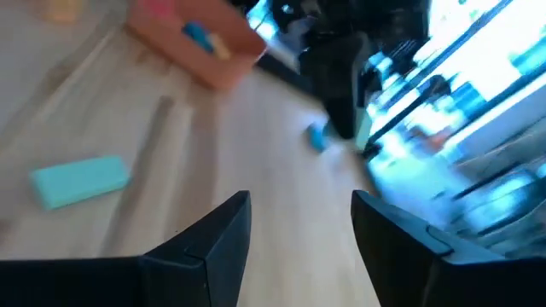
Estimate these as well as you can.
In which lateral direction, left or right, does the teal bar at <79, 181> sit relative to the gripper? Left.
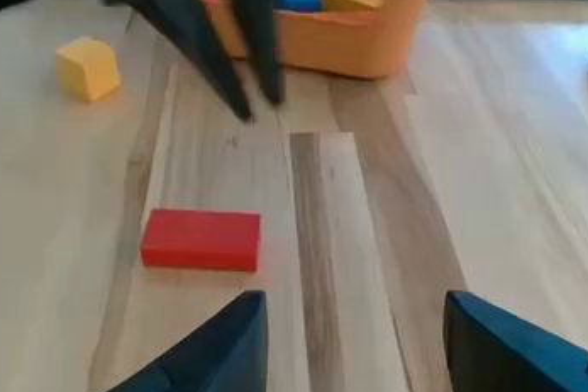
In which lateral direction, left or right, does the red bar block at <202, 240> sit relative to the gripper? Left.
